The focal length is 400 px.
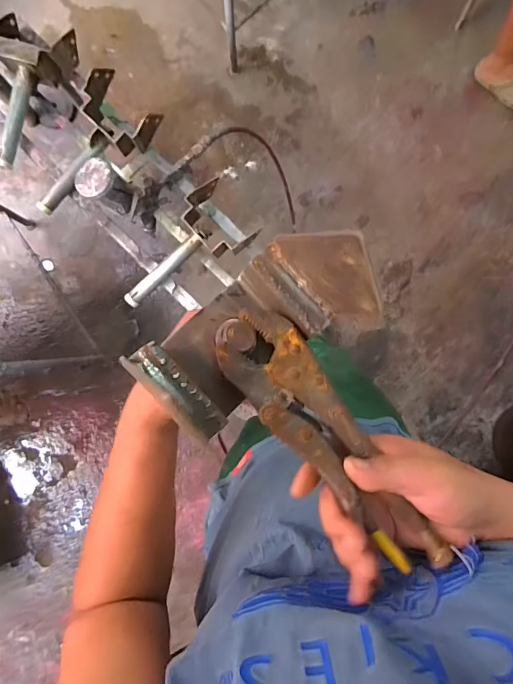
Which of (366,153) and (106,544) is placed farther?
(366,153)

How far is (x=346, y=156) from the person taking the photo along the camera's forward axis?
57.97 inches

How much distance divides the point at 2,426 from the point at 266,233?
120.6cm

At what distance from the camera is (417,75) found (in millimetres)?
1599

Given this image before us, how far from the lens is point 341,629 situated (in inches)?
9.88

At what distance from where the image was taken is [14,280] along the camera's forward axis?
1486 millimetres

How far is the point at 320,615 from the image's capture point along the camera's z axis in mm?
261

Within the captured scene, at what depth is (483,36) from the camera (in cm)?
143.7

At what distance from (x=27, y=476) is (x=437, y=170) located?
192.2 centimetres

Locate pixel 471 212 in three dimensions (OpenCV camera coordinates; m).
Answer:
(0.814, -0.491, 1.513)

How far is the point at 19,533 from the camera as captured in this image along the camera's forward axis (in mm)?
1452

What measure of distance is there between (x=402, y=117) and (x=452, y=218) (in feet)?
1.364

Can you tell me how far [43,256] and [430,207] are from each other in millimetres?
1473

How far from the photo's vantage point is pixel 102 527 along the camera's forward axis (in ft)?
1.230

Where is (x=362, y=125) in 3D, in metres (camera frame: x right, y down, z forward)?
(0.407, -0.830, 1.535)

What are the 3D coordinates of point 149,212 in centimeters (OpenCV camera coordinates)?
(-23.3, -28.1, 87.1)

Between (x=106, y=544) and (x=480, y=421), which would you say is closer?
(x=106, y=544)

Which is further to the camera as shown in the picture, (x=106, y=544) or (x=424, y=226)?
(x=424, y=226)

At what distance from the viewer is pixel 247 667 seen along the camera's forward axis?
0.792 ft

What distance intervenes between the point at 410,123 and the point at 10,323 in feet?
5.414

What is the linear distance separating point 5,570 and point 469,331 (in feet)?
6.308
